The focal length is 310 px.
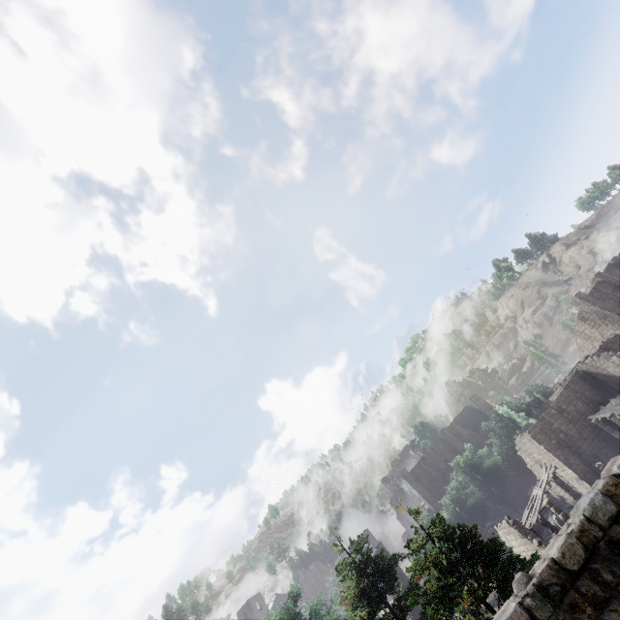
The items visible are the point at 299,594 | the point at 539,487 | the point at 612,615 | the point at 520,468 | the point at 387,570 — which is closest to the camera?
the point at 612,615

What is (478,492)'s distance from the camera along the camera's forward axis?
38969mm

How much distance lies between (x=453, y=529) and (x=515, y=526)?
38.8 feet

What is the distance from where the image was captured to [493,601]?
3027 cm

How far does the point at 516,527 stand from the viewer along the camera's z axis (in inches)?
839

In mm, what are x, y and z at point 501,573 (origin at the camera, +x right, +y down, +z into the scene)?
(6553, 9041, 10617)

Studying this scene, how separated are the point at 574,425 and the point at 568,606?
32.5 metres

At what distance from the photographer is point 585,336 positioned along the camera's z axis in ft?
134

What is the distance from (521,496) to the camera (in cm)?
4531

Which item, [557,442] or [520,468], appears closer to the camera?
[557,442]

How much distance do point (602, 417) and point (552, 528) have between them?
1062cm

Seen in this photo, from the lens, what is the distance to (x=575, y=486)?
28797mm

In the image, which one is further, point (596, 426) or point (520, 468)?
point (520, 468)

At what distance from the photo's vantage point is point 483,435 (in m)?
50.3

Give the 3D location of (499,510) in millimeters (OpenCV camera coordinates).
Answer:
(27569, 29120, 45125)

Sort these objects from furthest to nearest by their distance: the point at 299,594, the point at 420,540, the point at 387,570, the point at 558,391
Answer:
the point at 558,391 → the point at 299,594 → the point at 387,570 → the point at 420,540

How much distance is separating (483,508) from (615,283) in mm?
32598

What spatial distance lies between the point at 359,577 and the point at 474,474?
29.5 meters

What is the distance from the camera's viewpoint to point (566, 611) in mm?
5773

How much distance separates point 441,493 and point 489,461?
38.6ft

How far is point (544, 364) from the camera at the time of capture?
3044 inches

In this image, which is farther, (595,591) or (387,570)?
(387,570)

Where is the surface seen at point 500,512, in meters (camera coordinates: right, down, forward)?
(27.59, 29.42, 44.94)
